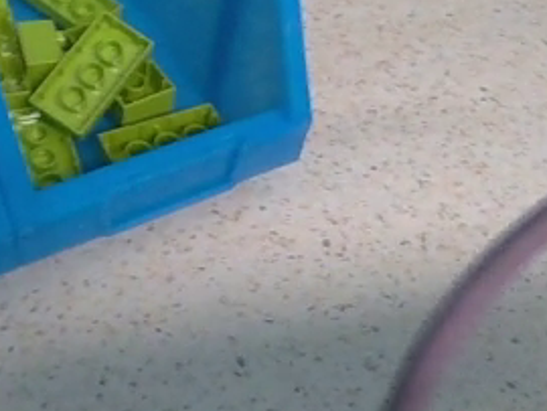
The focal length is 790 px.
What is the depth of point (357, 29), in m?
0.516
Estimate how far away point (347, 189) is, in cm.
44.2
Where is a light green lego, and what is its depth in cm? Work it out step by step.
Pixel: (77, 92)
Edge pixels: (65, 54), (118, 94)
Apparent size = sqrt((118 - 65)**2 + (94 - 54)**2) = 66 px
Actual size ~ 3.4 cm
Distance = focal length * actual size / apparent size = 790 * 3.4 / 66 = 40.7 cm
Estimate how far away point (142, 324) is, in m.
0.375
